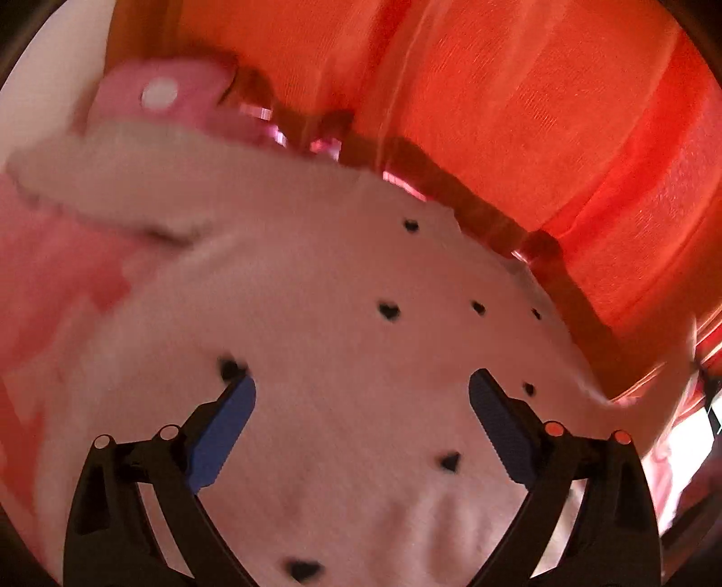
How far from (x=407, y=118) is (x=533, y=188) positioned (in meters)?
0.190

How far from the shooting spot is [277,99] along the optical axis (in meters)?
0.301

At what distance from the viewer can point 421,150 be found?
0.337 m

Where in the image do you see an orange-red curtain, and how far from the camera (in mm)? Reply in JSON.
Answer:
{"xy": [519, 113], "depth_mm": 239}

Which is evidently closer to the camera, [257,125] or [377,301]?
[377,301]

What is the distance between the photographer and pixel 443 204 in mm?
386

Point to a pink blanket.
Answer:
[50,280]

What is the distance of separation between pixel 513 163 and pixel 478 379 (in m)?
0.317

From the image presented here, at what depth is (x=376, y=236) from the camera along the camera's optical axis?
292mm

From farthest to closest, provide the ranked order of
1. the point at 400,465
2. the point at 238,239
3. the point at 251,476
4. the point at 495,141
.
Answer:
the point at 495,141
the point at 238,239
the point at 400,465
the point at 251,476

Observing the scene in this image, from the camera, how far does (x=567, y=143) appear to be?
0.232 metres

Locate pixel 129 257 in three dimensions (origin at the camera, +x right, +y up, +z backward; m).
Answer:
(-0.191, 0.033, -0.167)

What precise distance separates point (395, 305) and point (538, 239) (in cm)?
28.1

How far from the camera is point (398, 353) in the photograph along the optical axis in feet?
0.702

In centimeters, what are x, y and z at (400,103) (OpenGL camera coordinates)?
(4.7, 23.8, -27.7)

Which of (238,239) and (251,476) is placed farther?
(238,239)

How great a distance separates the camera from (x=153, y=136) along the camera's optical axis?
230mm

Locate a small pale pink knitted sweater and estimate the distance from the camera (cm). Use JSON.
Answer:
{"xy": [344, 342], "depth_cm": 19.9}

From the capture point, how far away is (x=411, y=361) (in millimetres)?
214

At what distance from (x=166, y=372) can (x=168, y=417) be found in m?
0.028
